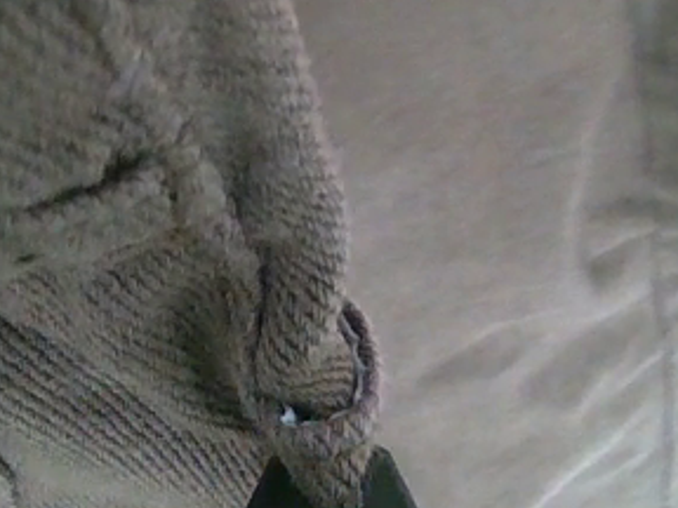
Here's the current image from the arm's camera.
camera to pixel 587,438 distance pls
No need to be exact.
37 cm
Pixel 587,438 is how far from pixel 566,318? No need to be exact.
8 cm
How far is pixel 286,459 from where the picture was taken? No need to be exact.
9 cm
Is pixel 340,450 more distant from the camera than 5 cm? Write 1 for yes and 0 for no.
1
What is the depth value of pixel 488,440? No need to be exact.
33 cm
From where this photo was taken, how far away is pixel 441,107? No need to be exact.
23 cm
